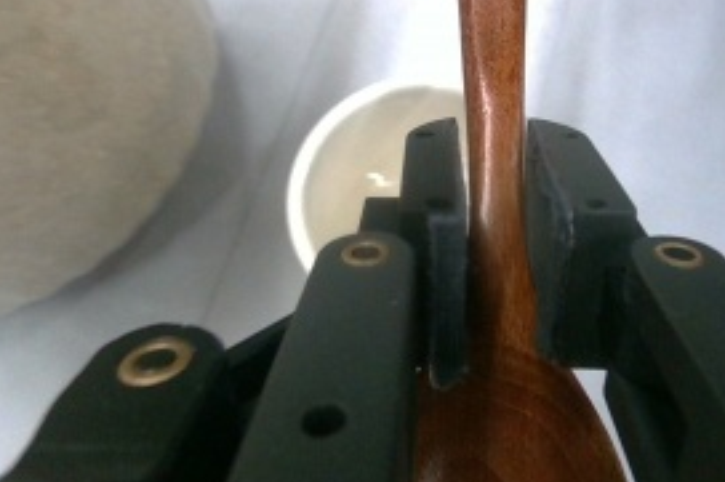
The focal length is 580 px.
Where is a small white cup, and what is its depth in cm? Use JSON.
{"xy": [350, 153], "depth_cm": 14.9}
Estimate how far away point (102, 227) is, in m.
0.168
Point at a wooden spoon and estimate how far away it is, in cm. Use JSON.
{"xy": [518, 475], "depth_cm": 8.6}
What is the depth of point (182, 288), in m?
0.198
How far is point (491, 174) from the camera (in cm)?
9.9
